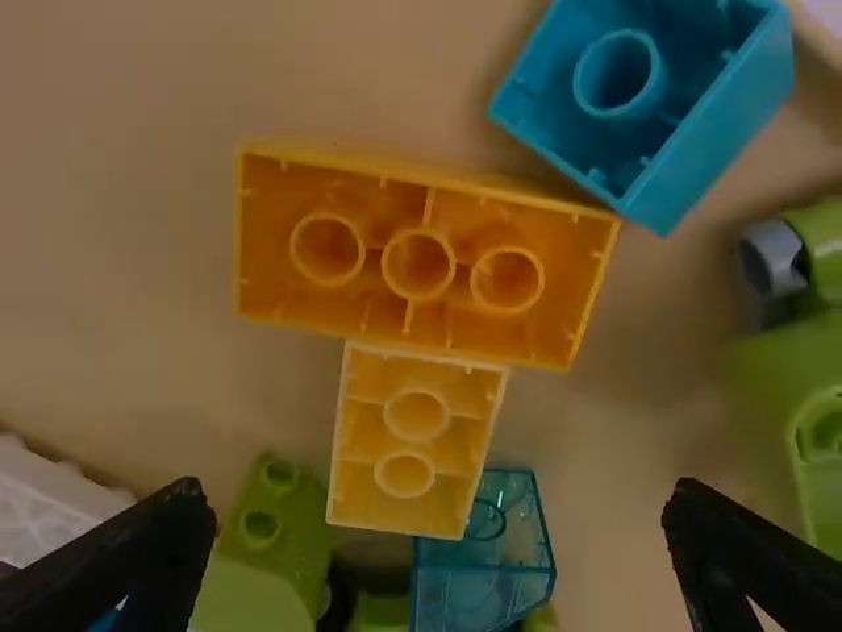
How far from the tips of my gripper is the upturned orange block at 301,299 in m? 0.046 metres.
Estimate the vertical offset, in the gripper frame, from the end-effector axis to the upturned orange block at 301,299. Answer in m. 0.033 metres up.
